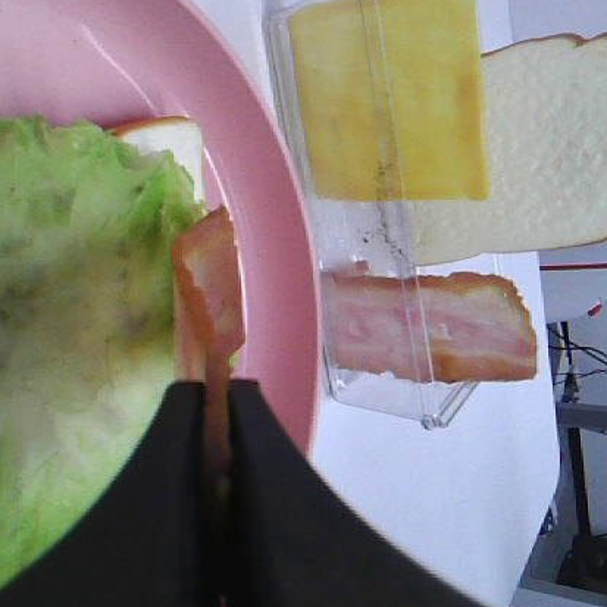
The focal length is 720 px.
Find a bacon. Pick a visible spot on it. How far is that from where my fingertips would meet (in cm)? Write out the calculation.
Where the fingertips would meet: at (207, 431), depth ≈ 12.1 cm
Bacon: at (472, 316), depth ≈ 27.8 cm
Ahead = object depth − fingertip depth = 27.8 − 12.1 = 15.7 cm
Right of the fingertips ≈ 10.1 cm
Down from the fingertips ≈ -0.3 cm
Distance = √(ahead² + right² + down²) = √(15.7² + 10.1² + (-0.3)²) = 18.7 cm
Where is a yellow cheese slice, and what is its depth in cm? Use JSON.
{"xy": [388, 59], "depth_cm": 27.4}
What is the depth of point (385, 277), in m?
0.298
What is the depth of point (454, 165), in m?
0.267
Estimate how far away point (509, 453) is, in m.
0.557
